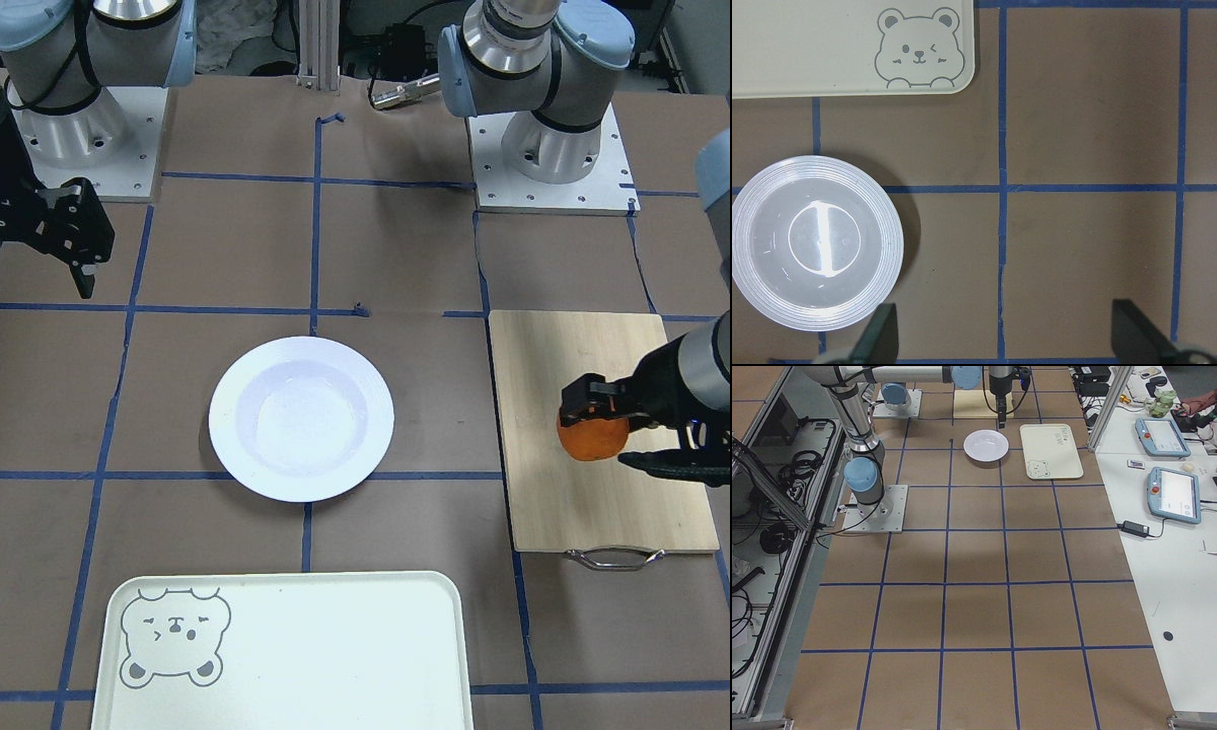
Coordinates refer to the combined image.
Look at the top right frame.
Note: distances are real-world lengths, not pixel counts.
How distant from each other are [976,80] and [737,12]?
323mm

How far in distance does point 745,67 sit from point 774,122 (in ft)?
0.26

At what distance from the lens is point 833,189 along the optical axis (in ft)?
1.48

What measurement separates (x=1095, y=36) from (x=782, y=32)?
1.334 ft

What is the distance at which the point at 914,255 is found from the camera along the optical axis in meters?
0.48

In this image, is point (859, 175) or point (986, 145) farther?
point (986, 145)

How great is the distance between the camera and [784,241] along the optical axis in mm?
467

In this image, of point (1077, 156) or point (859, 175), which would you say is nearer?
point (859, 175)

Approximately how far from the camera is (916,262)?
1.569 feet

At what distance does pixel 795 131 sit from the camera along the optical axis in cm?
46.5

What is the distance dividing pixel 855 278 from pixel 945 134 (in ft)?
0.74

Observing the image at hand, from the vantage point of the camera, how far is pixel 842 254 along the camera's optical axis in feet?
1.55

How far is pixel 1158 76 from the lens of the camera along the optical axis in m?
0.46

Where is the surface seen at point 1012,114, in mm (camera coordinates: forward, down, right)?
(466, -90, 47)

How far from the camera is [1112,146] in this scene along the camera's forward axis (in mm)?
470

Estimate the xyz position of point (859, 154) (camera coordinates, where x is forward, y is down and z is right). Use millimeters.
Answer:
(468, -36, -154)

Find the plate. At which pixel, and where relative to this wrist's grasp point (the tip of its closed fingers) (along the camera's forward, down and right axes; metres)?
(813, 251), offset (0.311, 0.035, -0.229)
